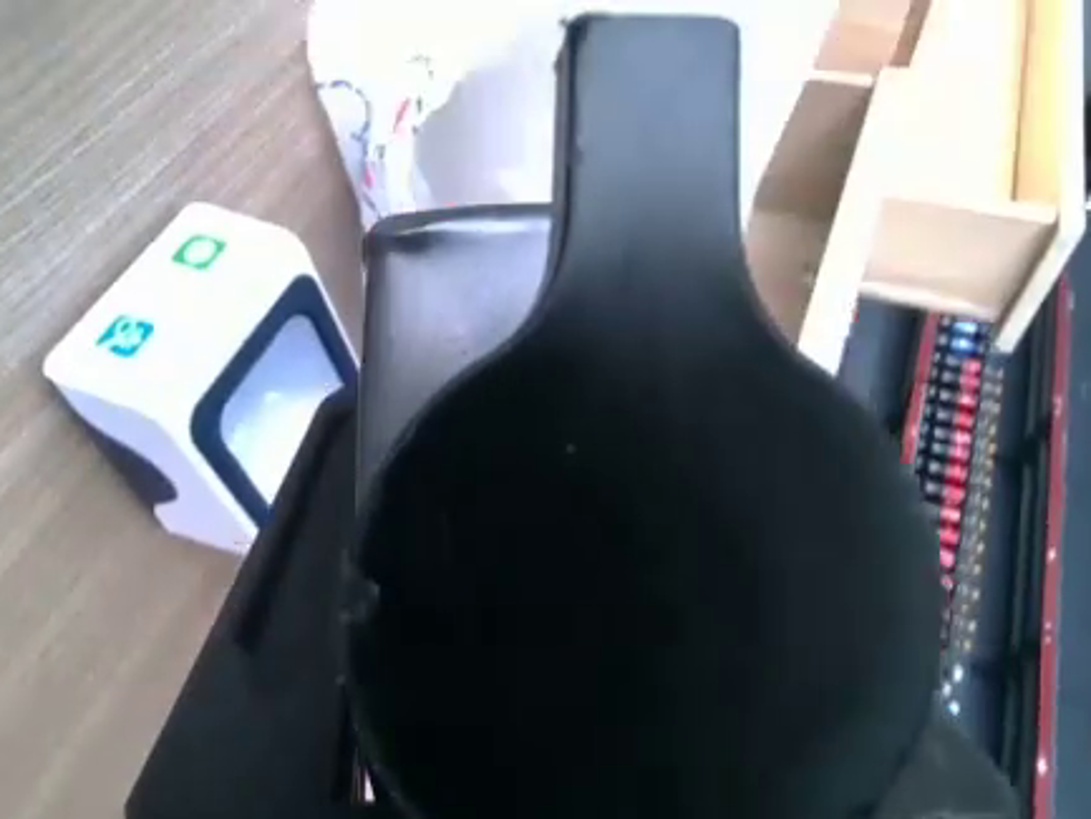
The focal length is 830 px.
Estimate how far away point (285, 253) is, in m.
0.311
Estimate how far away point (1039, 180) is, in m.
0.845
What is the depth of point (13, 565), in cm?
31.0
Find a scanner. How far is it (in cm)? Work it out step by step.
Location: (222, 366)
Endpoints: (140, 457), (313, 270)
Apparent size = sqrt((313 - 140)^2 + (457 - 270)^2) = 255 px
True size: about 9.7 cm
Depth = focal length * true size / apparent size = 830 * 9.7 / 255 = 31.6 cm
